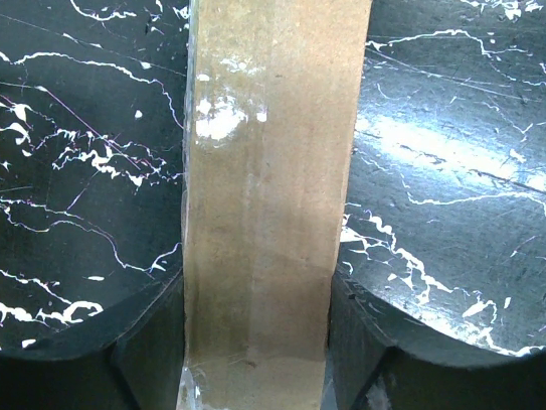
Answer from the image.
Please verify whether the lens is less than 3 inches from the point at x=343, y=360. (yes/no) No.
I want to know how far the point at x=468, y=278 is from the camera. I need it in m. Approximately 0.212 meters.
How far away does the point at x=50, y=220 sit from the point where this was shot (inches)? Approximately 9.2 inches.
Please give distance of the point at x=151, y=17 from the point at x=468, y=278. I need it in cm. Approximately 22.2 centimeters.
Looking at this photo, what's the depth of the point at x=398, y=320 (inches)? Approximately 3.6 inches.
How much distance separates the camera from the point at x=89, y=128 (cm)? Approximately 22.5 centimeters.
